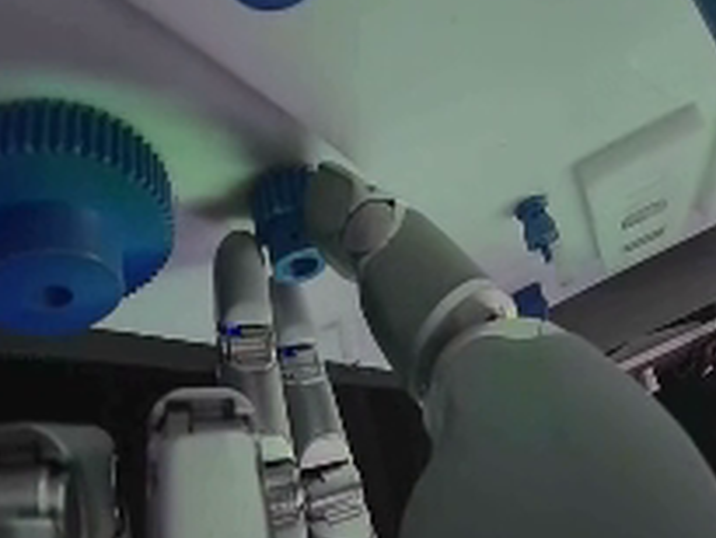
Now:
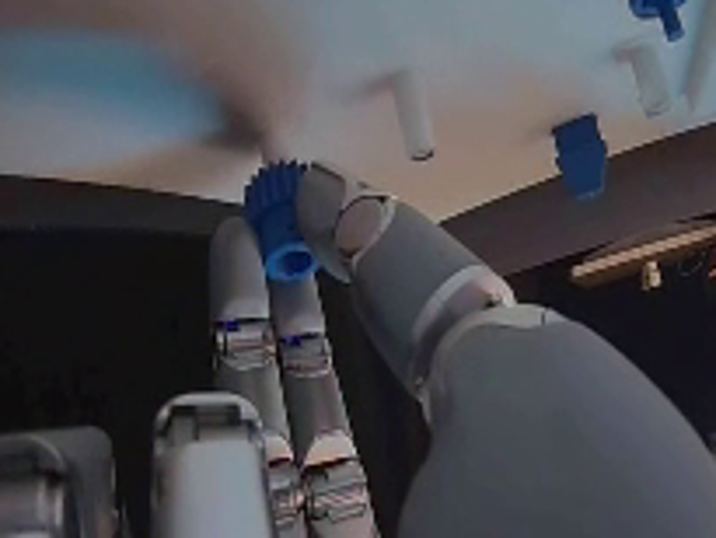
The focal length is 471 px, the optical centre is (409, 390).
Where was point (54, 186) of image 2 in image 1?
[206, 350]
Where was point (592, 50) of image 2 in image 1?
[521, 256]
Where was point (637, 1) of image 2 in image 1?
[527, 247]
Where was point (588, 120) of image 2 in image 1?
[532, 288]
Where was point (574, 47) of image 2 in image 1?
[510, 256]
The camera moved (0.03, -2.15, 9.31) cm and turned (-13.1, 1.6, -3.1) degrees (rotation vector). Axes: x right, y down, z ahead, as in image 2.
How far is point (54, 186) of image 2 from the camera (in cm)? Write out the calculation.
Match in image 1: (206, 350)
Lens distortion: too large to triangulate
Depth ≈ 10.6 cm
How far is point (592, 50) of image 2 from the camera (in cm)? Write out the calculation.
Match in image 1: (521, 256)
Lens distortion: too large to triangulate
Depth ≈ 11.9 cm
